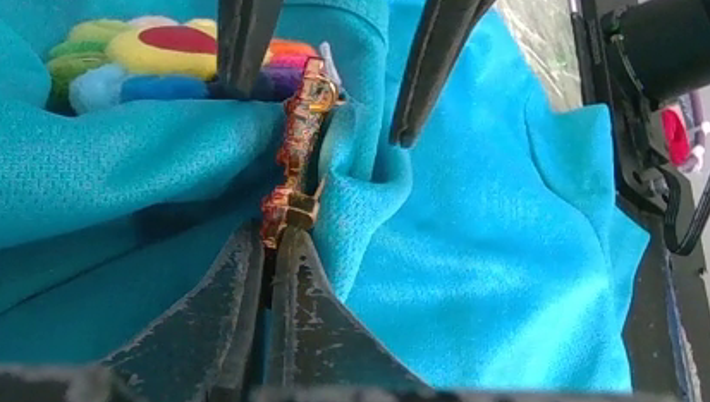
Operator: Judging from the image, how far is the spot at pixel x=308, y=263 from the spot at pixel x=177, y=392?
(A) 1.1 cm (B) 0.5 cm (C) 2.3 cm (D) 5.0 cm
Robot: D
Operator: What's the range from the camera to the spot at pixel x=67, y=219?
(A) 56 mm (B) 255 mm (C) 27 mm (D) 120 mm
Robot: D
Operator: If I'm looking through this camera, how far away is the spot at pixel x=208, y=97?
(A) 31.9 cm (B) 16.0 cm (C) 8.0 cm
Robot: B
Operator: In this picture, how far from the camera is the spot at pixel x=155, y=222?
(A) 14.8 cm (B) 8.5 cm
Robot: A
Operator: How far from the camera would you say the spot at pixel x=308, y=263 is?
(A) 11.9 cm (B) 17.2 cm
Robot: A
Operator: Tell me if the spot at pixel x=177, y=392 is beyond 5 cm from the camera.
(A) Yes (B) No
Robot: A
